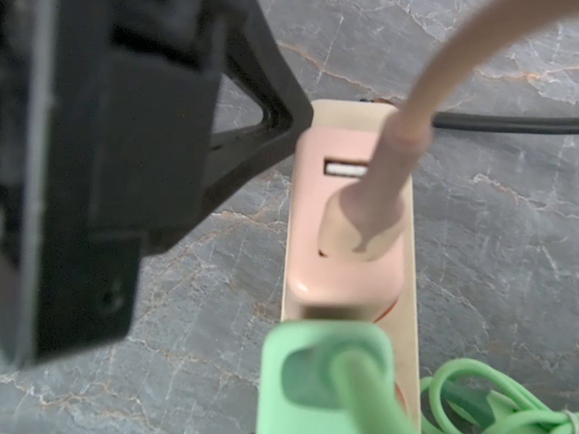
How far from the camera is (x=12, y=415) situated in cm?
14.2

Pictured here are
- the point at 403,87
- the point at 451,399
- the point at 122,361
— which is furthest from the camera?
the point at 403,87

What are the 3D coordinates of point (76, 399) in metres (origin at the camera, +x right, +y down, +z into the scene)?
(-0.079, 0.065, 0.143)

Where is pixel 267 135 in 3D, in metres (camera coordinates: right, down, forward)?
(-0.007, -0.025, 0.124)

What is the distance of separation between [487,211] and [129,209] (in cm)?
15.9

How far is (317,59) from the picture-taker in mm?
197

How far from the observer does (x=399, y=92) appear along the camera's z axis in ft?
0.615

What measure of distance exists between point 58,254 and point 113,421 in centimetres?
12.3

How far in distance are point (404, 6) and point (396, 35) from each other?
21mm

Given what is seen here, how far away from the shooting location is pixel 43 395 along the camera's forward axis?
0.144m

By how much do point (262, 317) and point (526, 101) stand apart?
166mm

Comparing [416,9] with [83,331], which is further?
[416,9]

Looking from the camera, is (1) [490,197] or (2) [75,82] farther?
(1) [490,197]

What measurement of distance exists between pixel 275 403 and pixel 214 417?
8.6 cm

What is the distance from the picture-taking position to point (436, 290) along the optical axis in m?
0.150

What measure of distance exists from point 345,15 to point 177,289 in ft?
0.529

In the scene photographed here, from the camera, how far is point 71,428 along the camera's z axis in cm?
13.9

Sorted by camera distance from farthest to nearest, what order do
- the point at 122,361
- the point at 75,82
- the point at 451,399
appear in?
the point at 122,361 → the point at 451,399 → the point at 75,82

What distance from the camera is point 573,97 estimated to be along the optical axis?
7.17 inches

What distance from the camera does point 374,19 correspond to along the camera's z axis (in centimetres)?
20.5

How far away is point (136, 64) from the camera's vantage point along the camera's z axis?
4.3cm

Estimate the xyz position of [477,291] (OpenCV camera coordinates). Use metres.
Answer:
(0.081, 0.030, 0.149)

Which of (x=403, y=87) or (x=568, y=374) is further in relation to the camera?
(x=403, y=87)
